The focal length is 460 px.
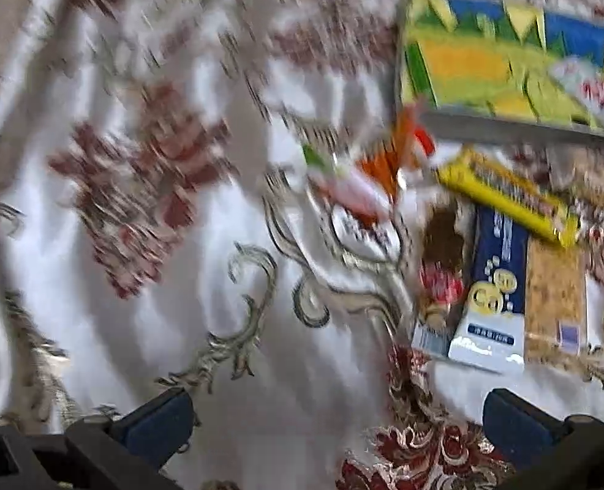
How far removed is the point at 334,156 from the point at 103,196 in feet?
0.583

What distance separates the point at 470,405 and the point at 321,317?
0.100m

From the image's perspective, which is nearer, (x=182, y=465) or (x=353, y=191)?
(x=182, y=465)

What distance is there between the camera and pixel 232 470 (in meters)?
0.212

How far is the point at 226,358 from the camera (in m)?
0.244

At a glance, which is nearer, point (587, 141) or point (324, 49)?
point (587, 141)

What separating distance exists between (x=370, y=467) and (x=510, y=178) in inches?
9.00

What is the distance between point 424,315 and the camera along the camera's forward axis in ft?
0.841

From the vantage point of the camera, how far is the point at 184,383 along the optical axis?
0.240 metres

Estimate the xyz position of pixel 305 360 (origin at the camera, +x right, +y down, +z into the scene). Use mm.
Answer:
(2, 62, 241)

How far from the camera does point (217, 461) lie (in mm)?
215

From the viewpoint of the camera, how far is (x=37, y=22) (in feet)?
0.924

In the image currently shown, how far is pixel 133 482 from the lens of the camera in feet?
0.225

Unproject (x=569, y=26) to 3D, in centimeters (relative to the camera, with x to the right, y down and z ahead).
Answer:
(33.2, -29.0, 45.9)

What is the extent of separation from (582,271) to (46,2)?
472mm

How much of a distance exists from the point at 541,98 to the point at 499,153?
10.5 centimetres

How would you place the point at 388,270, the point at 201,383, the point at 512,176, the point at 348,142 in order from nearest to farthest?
the point at 201,383 → the point at 388,270 → the point at 512,176 → the point at 348,142

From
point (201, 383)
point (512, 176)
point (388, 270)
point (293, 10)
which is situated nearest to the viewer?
point (201, 383)

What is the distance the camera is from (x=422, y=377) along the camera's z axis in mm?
241

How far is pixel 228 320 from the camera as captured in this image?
9.99 inches

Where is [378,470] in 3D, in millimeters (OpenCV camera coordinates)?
(39, 117, 213)

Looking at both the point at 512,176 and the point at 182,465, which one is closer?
the point at 182,465

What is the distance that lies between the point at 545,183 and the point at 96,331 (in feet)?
1.140
